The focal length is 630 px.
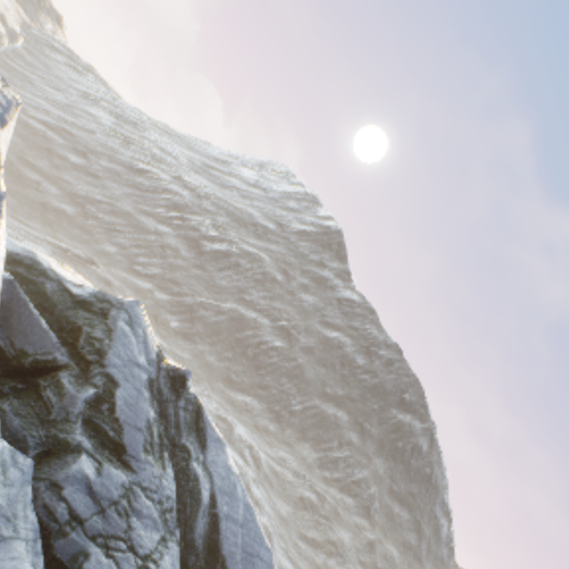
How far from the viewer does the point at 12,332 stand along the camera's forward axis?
16.9m

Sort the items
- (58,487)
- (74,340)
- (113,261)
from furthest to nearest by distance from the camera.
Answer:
(113,261) > (74,340) > (58,487)

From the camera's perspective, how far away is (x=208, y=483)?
18.9 metres

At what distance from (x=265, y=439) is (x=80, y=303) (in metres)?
61.0

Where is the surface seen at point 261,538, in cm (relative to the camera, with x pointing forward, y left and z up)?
(2063, 82, -880)

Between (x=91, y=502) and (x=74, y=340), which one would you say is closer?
(x=91, y=502)

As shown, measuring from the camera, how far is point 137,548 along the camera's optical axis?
1513 cm

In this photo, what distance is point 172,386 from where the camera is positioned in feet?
66.2

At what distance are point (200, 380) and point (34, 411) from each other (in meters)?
61.1

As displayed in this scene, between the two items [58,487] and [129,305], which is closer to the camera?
[58,487]

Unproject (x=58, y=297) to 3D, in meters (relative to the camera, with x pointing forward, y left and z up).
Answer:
(19.76, 6.92, -0.54)

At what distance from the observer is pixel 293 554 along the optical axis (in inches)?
2242

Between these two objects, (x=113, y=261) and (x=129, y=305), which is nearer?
(x=129, y=305)

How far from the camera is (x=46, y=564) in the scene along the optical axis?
1324 cm

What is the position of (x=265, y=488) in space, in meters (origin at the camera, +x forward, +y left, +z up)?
(62.66, 2.02, -21.28)

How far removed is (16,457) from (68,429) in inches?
127

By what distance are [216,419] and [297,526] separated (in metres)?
15.7

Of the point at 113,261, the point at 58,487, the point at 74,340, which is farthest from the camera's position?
the point at 113,261

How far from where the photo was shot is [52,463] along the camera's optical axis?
49.1 ft

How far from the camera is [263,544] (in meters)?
20.6

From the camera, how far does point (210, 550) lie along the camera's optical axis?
722 inches

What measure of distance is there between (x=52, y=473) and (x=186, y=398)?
6342 millimetres

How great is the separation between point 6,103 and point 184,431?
33.1 ft
